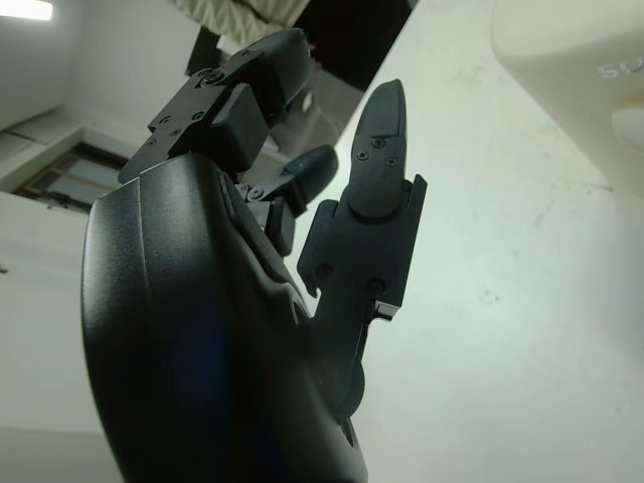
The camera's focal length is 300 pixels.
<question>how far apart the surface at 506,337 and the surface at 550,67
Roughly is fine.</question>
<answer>0.18 metres</answer>
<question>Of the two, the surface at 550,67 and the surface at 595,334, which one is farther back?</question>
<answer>the surface at 595,334</answer>
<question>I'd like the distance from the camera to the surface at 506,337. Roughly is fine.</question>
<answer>0.22 metres</answer>
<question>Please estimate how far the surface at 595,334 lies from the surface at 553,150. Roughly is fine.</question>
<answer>0.13 metres</answer>
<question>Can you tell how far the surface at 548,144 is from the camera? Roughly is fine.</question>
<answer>0.22 metres</answer>
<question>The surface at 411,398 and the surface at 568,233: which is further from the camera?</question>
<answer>the surface at 411,398</answer>
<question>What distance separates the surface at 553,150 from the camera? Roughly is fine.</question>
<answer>0.22 metres</answer>
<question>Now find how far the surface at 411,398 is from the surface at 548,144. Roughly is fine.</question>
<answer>0.24 metres</answer>
